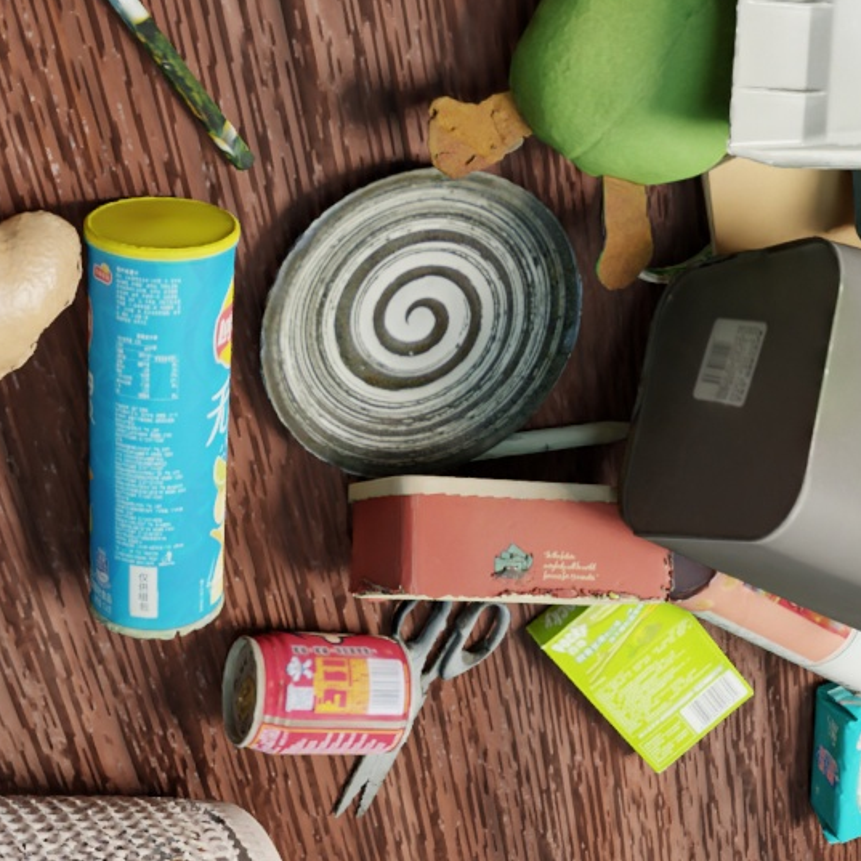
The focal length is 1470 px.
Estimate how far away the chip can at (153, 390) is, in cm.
72.0
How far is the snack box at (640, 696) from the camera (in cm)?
93.4
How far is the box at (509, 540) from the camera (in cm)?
80.6
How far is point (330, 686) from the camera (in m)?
0.793
